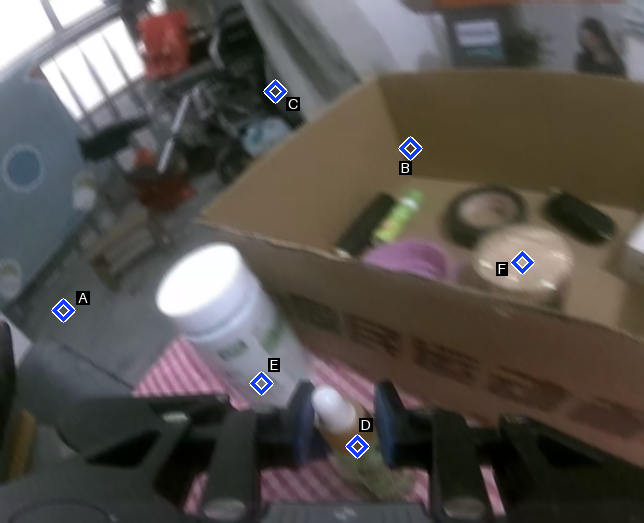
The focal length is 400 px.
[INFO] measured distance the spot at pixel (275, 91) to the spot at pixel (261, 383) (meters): 1.524
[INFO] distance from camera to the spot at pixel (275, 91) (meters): 1.543
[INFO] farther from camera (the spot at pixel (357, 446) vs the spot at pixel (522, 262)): spot at pixel (522, 262)
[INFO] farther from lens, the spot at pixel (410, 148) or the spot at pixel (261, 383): spot at pixel (410, 148)
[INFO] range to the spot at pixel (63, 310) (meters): 1.560
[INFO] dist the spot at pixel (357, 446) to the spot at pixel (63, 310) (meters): 1.860
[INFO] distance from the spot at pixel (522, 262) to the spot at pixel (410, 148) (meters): 0.192
